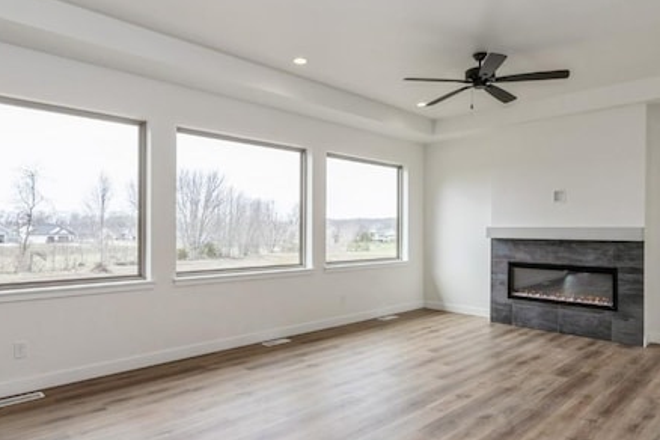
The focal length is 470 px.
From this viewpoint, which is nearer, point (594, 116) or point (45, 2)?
point (45, 2)

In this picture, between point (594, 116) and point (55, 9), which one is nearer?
point (55, 9)

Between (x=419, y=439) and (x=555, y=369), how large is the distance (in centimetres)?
204

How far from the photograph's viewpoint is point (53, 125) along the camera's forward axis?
4.00 metres

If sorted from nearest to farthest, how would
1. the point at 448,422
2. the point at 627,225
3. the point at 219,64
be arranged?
1. the point at 448,422
2. the point at 219,64
3. the point at 627,225

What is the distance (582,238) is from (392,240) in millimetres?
2659

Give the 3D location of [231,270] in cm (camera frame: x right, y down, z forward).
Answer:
(-107, 56, 512)

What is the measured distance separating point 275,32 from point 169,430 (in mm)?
3068

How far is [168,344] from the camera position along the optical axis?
4461 millimetres

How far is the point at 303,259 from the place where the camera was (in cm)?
581

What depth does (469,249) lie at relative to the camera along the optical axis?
6814mm

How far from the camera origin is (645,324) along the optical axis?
16.5 feet

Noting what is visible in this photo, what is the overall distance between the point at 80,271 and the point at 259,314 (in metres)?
1.85

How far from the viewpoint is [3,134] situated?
12.3ft

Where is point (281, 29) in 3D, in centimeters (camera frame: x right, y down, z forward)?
(-39, -154, 383)

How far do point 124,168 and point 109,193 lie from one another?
274 millimetres

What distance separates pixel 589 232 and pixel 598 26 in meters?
2.57

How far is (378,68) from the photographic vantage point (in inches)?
185

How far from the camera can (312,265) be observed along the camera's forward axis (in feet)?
18.9

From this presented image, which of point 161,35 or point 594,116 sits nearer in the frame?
point 161,35

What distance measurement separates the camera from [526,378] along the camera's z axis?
390 cm

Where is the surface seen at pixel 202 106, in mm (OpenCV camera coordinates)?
(-1275, -1139, 4775)

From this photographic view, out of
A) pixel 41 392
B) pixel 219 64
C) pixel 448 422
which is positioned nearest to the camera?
pixel 448 422
